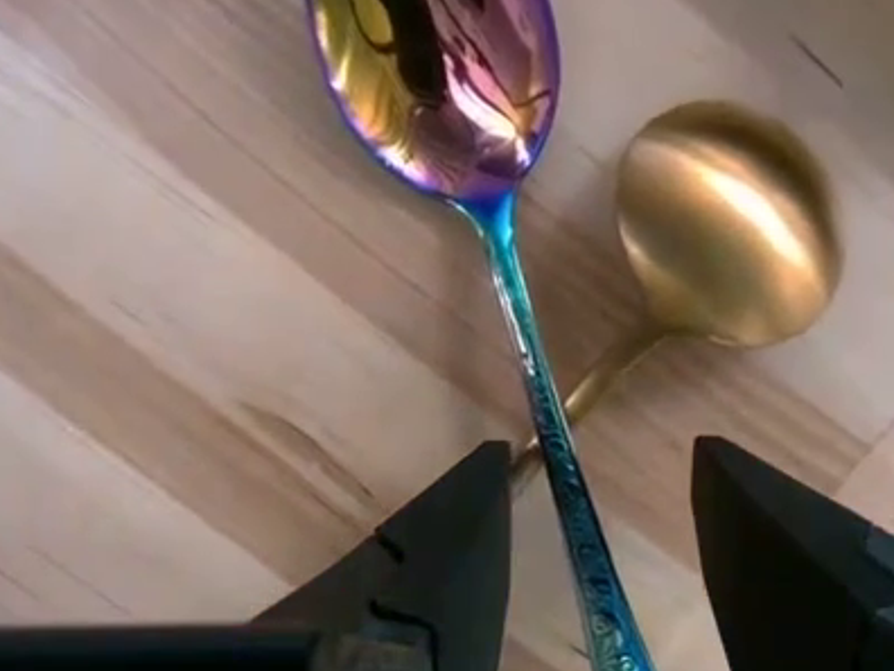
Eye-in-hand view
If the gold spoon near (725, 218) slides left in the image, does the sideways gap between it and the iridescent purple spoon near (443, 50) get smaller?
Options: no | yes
yes

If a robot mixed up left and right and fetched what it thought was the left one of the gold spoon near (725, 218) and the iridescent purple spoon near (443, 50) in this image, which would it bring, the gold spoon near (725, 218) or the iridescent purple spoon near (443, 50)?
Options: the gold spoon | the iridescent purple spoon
the gold spoon

